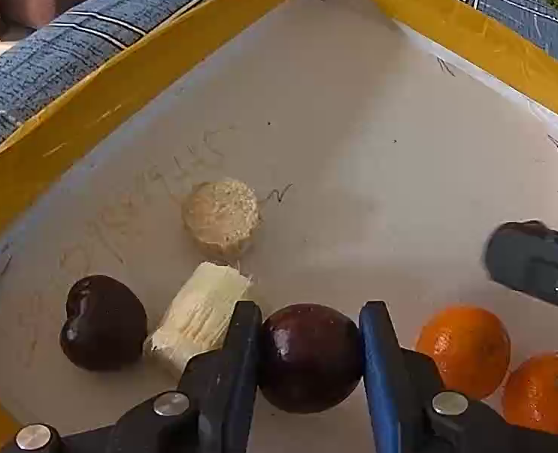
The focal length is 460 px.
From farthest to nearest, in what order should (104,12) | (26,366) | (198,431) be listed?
(104,12) → (26,366) → (198,431)

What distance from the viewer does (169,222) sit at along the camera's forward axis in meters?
0.174

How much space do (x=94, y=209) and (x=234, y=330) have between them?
0.313 ft

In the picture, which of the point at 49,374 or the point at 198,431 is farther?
the point at 49,374

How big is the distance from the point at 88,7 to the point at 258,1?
0.341 ft

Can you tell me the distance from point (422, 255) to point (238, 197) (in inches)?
3.28

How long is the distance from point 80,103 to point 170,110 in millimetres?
55

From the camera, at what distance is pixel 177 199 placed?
181mm

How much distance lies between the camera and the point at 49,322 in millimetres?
142

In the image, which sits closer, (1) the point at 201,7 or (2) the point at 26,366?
(2) the point at 26,366

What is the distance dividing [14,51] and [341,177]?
0.184 meters

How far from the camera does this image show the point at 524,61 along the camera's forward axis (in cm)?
25.9

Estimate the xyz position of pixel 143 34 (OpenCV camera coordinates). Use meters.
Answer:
(-0.075, -0.102, 0.227)

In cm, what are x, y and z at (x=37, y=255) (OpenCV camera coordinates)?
(-8.9, 1.2, 15.3)

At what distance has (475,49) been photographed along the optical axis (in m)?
0.271

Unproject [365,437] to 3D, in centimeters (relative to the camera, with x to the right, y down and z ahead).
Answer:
(2.8, 7.2, 14.4)

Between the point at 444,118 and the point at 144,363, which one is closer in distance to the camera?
the point at 144,363

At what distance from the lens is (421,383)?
8.1cm

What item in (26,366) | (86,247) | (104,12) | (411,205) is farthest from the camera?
(104,12)

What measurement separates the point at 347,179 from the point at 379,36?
0.130m

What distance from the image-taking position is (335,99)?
0.235 metres

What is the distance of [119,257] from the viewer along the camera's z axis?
0.162 meters

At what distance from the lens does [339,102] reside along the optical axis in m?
0.234
